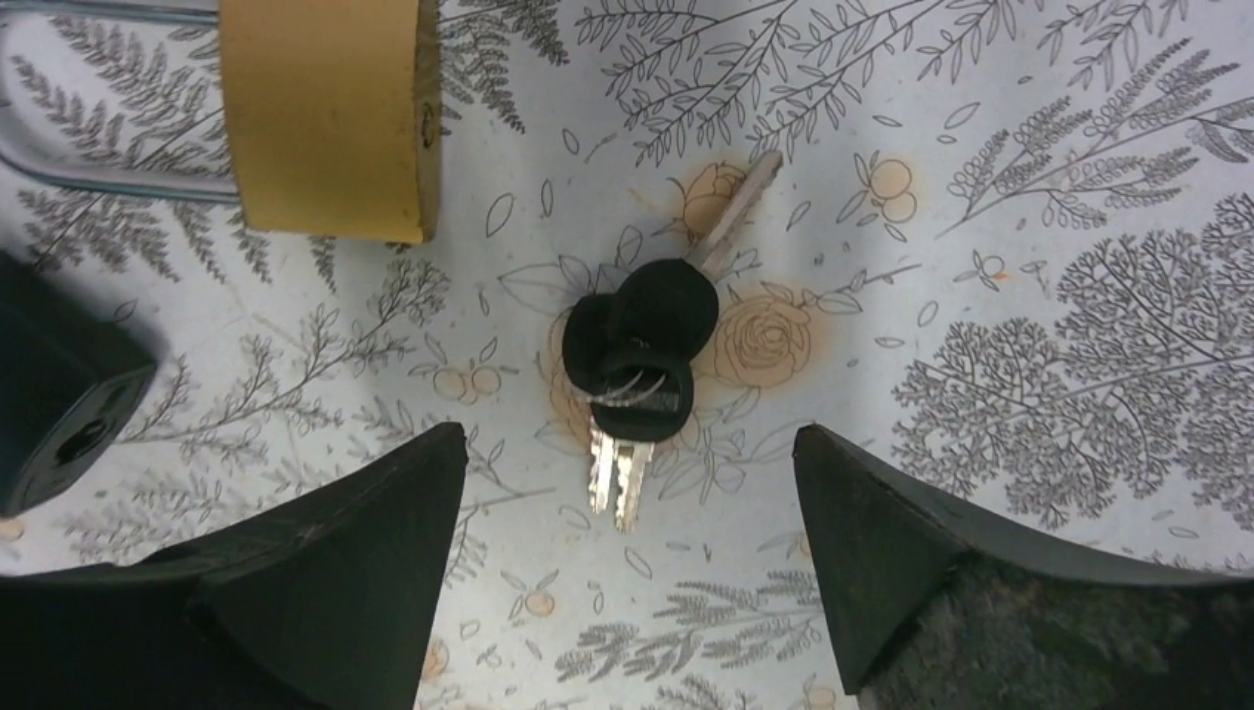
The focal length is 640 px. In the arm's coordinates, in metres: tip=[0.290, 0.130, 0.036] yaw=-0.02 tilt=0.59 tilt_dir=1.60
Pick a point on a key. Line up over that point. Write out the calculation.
Key: pixel (629, 428)
Where the gripper would land: (632, 412)
Gap right in the picture ~ -0.001 m
Gap up in the picture ~ -0.004 m
Picture right, in the arm's axes = (cos(yaw), sin(yaw)) = (cos(-0.02), sin(-0.02)) = (1.000, -0.020)
Picture up, in the arm's axes = (-sin(yaw), cos(yaw)) = (0.020, 1.000)
Move = gap right * picture right + gap up * picture up = -0.001 * (1.000, -0.020) + (-0.004) * (0.020, 1.000) = (-0.001, -0.004) m
New position = tip + move = (0.290, 0.130) + (-0.001, -0.004) = (0.289, 0.126) m
Distance to move = sqrt((-0.001)**2 + (-0.004)**2) = 0.004 m
Lined up already (within 0.02 m)? 0.004 < 0.02, so yes
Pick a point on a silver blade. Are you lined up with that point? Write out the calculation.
Silver blade: pixel (707, 258)
Where the gripper would land: (632, 412)
Gap right in the picture ~ 0.019 m
Gap up in the picture ~ 0.038 m
Picture right, in the arm's axes = (cos(yaw), sin(yaw)) = (cos(-0.02), sin(-0.02)) = (1.000, -0.020)
Picture up, in the arm's axes = (-sin(yaw), cos(yaw)) = (0.020, 1.000)
Move = gap right * picture right + gap up * picture up = 0.019 * (1.000, -0.020) + 0.038 * (0.020, 1.000) = (0.020, 0.038) m
New position = tip + move = (0.290, 0.130) + (0.020, 0.038) = (0.310, 0.168) m
Distance to move = sqrt(0.020**2 + 0.038**2) = 0.043 m
Lined up (within 0.02 m)? 0.043 >= 0.02, so no
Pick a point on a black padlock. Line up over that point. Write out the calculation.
Black padlock: pixel (76, 366)
Where the gripper would land: (632, 412)
Gap right in the picture ~ -0.135 m
Gap up in the picture ~ 0.016 m
Picture right, in the arm's axes = (cos(yaw), sin(yaw)) = (cos(-0.02), sin(-0.02)) = (1.000, -0.020)
Picture up, in the arm's axes = (-sin(yaw), cos(yaw)) = (0.020, 1.000)
Move = gap right * picture right + gap up * picture up = -0.135 * (1.000, -0.020) + 0.016 * (0.020, 1.000) = (-0.135, 0.019) m
New position = tip + move = (0.290, 0.130) + (-0.135, 0.019) = (0.155, 0.149) m
Distance to move = sqrt((-0.135)**2 + 0.019**2) = 0.136 m
Lined up already (within 0.02 m)? 0.136 >= 0.02, so no
